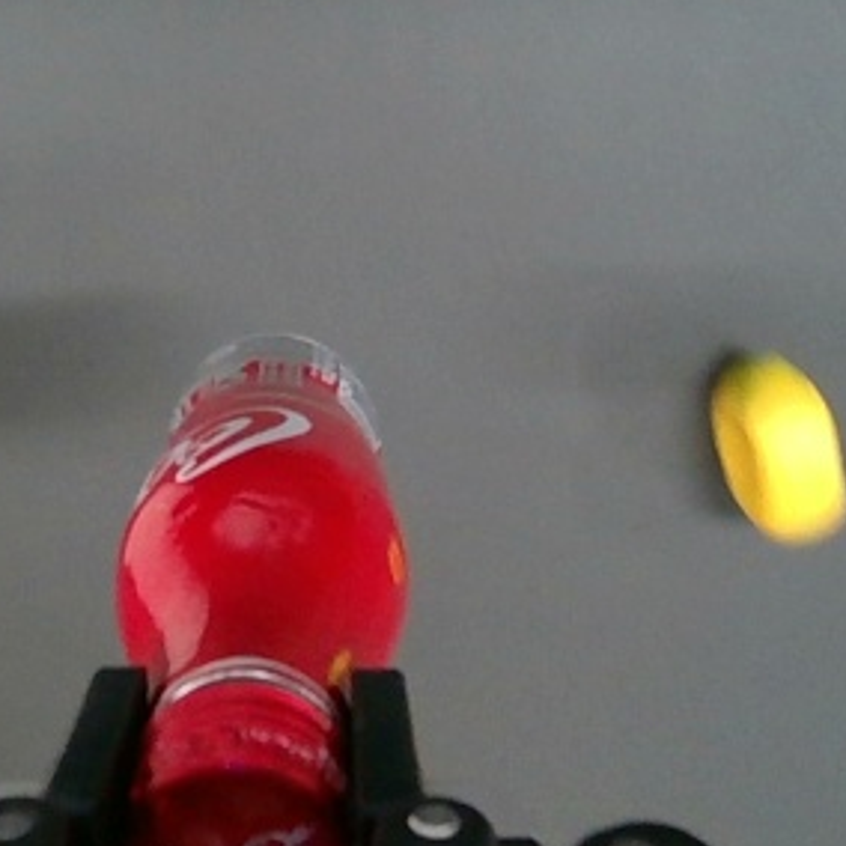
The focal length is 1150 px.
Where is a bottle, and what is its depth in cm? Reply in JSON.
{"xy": [263, 549], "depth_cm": 17.0}
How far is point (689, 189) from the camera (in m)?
0.49
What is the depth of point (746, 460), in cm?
50.2
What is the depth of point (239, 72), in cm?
45.9
